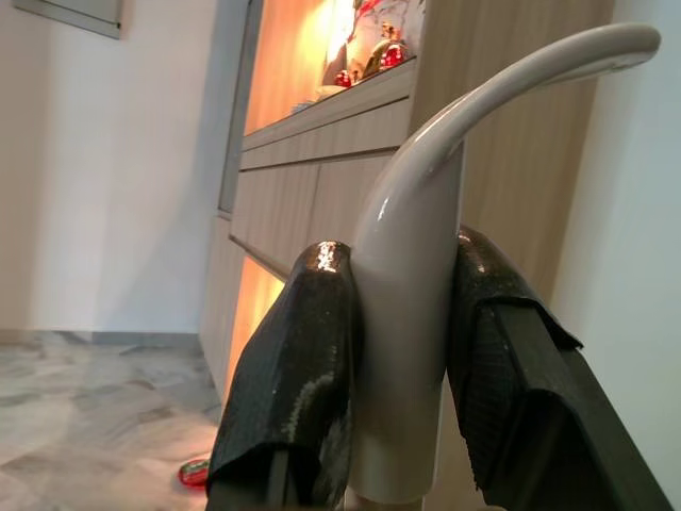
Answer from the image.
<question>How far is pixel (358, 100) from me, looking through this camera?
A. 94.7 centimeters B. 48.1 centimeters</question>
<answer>A.</answer>
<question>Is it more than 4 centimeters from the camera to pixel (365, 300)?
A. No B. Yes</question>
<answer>B.</answer>
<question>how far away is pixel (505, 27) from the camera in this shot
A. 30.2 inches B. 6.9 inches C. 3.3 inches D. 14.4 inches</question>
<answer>A.</answer>
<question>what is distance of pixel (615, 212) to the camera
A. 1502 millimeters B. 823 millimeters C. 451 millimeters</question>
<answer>B.</answer>
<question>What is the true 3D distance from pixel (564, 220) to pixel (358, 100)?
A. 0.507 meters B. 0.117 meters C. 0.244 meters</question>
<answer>A.</answer>
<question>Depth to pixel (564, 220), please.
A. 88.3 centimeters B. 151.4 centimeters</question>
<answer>A.</answer>
